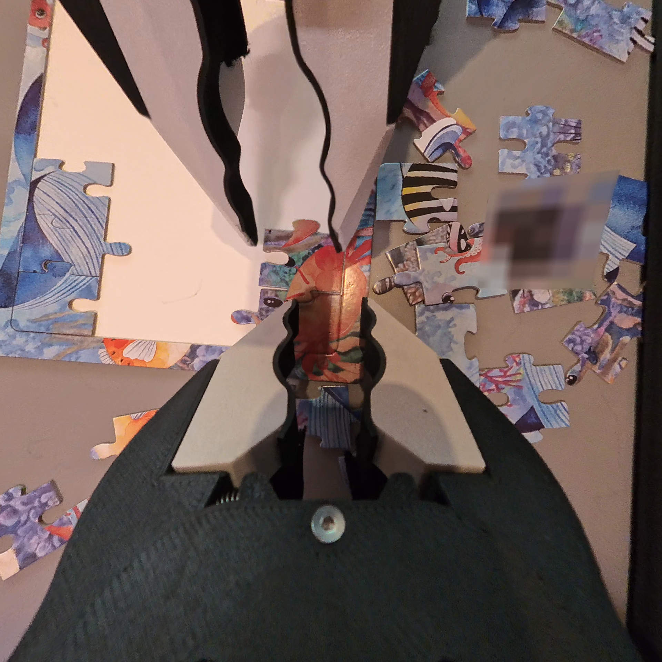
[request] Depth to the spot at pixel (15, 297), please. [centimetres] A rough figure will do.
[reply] 16 cm
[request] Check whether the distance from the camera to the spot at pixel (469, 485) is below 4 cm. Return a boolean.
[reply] false
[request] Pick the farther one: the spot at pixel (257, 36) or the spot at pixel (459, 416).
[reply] the spot at pixel (257, 36)
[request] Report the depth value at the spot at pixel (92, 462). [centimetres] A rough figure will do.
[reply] 16 cm
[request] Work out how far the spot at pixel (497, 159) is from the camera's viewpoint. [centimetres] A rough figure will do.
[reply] 16 cm
